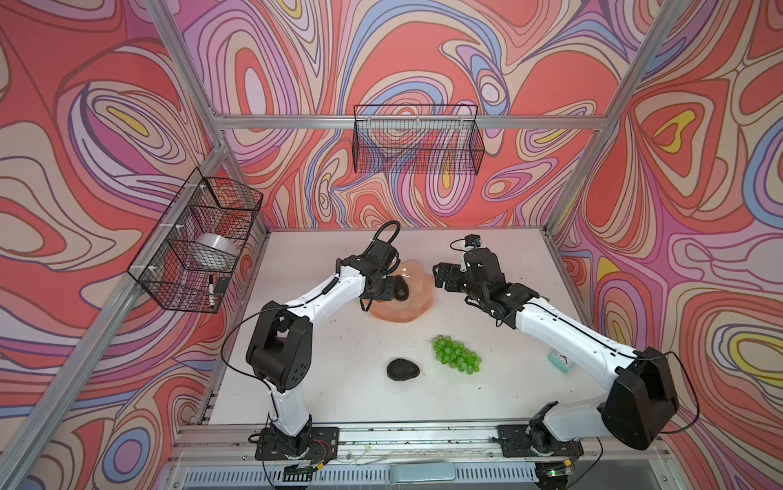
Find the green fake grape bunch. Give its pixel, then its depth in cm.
(454, 354), 85.2 cm
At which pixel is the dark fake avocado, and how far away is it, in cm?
(399, 369), 82.1 cm
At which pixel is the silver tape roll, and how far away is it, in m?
(217, 241), 0.754 m
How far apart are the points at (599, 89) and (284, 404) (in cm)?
113.7
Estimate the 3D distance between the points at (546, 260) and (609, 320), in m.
0.294
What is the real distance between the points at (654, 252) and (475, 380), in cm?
57.8
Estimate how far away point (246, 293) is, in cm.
108.7
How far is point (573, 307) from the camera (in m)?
1.018
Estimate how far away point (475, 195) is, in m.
1.170
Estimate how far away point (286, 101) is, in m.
0.893
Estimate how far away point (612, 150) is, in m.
0.934
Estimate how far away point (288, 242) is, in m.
1.272
